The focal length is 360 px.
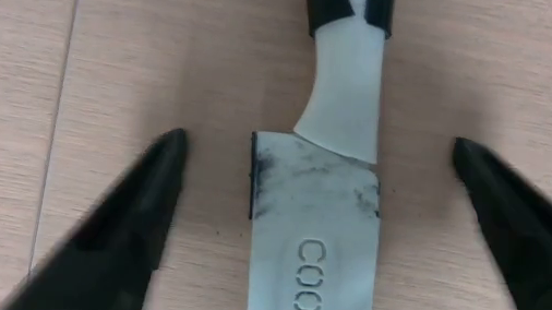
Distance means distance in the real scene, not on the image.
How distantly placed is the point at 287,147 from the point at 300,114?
20mm

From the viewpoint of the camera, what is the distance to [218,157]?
5.66 inches

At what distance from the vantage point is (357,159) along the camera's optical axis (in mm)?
130

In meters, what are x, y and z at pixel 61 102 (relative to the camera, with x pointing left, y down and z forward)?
(0.084, -0.021, 0.145)

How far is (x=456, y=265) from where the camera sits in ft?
0.465

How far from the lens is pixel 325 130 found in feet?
0.424

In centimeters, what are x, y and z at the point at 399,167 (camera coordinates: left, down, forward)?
(-5.1, 0.5, 14.2)

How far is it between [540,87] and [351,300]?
0.118m

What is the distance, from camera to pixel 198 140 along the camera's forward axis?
144mm

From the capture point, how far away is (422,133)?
5.61 inches

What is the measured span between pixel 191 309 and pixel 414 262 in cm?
9.2

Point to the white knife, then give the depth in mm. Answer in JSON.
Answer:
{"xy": [315, 233], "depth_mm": 129}

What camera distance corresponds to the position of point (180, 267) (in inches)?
5.65

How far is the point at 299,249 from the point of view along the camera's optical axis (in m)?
0.129
